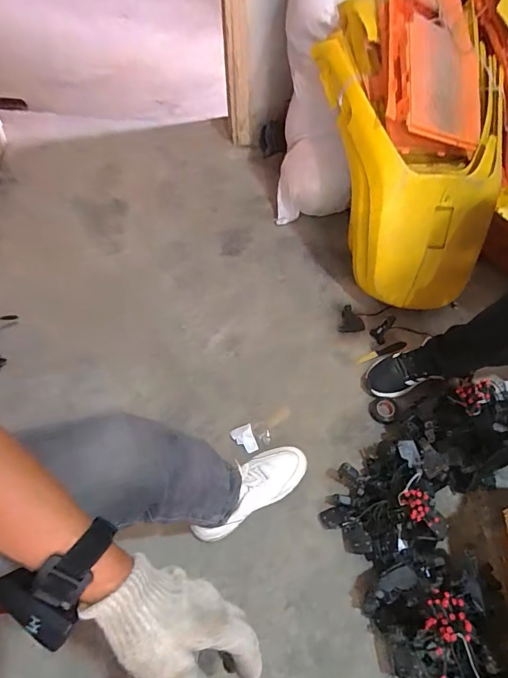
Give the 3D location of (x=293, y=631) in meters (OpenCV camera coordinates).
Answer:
(0.075, 0.538, 0.700)

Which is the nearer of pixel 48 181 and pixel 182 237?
pixel 182 237

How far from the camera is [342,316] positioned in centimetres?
112.1

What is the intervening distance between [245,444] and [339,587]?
345 mm

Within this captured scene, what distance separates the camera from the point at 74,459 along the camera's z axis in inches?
16.32

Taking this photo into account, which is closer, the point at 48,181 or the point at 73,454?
the point at 73,454

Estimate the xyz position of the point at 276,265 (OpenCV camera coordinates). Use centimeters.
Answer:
(8.1, -20.7, 125.7)

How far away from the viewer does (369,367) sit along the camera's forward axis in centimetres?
102.5

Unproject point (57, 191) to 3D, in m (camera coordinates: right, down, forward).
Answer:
(-0.603, -0.450, 1.467)

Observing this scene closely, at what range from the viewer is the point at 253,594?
72.6 centimetres

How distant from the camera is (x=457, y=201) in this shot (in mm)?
984

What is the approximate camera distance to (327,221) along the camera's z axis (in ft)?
4.512

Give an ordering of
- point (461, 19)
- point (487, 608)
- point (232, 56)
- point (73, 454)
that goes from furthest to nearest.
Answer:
point (232, 56), point (461, 19), point (487, 608), point (73, 454)

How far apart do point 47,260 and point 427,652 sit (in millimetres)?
1302

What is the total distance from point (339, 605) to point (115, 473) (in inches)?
21.91

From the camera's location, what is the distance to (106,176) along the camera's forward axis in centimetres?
148.2

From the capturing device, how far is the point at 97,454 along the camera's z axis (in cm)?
42.3

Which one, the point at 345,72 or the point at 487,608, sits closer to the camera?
the point at 487,608

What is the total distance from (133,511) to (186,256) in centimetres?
89.7

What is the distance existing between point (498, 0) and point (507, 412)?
3.736ft

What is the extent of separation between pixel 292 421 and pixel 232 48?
1445 millimetres

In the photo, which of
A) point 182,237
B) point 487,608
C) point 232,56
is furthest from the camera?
point 232,56

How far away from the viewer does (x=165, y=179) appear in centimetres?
146.2
